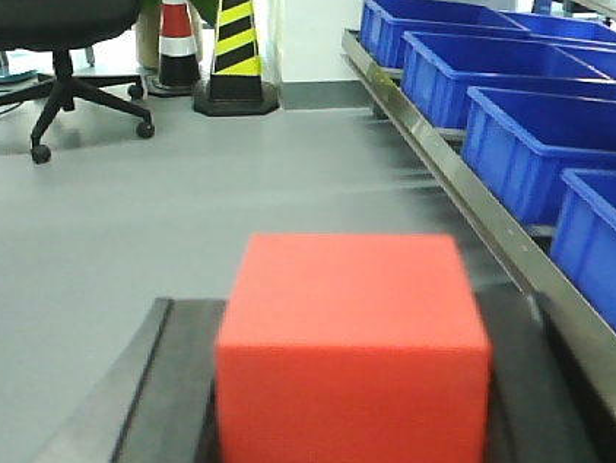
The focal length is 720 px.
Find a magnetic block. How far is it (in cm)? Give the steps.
Location: (352, 354)
Edges: (218, 378), (488, 378)
Apparent size = 488 − 218 = 270 px
Actual size ≈ 3.2 cm
Depth = focal length × actual size / apparent size = 720 × 3.2 / 270 = 8.5 cm
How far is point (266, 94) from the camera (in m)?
2.869
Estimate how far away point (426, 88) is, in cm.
187.1
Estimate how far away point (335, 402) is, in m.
0.085
